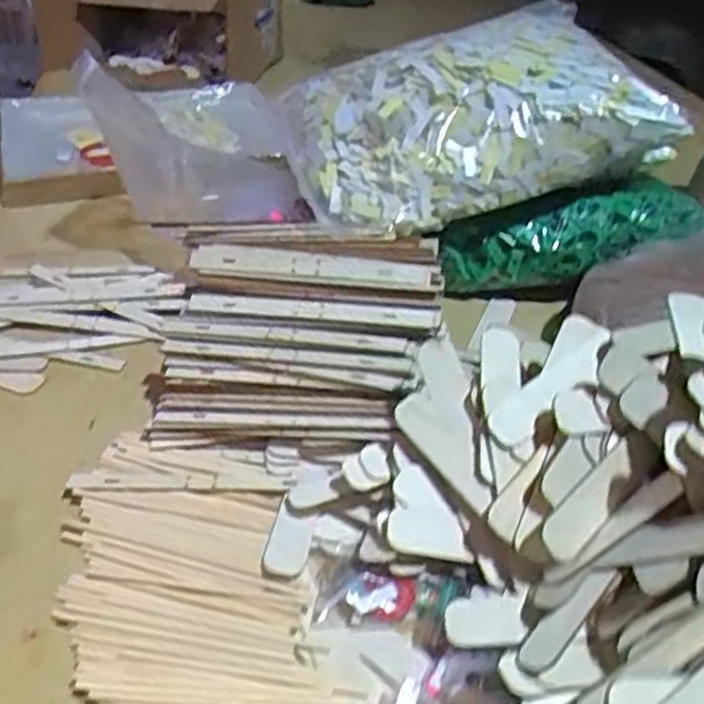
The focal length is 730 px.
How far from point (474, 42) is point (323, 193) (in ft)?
0.738

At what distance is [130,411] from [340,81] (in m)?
0.394

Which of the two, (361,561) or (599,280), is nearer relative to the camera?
(361,561)

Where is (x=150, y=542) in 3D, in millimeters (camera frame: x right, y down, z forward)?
(-137, 129, 498)

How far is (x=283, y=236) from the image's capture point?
654mm

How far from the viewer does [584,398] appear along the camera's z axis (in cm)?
45.3

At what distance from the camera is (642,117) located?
66.4 cm

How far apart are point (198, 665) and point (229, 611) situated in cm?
3.8

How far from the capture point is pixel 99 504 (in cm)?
52.1

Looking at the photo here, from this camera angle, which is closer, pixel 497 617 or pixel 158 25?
pixel 497 617

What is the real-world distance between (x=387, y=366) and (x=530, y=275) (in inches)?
10.20

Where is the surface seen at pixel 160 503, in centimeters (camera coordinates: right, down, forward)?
(-13.6, 10.8, 52.0)

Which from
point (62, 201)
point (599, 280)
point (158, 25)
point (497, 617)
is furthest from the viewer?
point (158, 25)

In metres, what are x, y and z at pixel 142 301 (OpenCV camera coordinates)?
(-0.201, -0.048, 0.704)

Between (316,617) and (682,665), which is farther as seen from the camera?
(316,617)

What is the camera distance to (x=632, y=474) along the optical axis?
1.476 ft

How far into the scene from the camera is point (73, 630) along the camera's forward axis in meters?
0.455

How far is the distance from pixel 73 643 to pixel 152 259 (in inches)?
17.50

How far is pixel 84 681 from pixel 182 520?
4.61 inches

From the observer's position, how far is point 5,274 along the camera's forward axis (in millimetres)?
744

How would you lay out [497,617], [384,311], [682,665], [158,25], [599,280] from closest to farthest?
[682,665]
[497,617]
[384,311]
[599,280]
[158,25]

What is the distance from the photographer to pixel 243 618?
461 millimetres

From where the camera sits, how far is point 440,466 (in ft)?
1.552
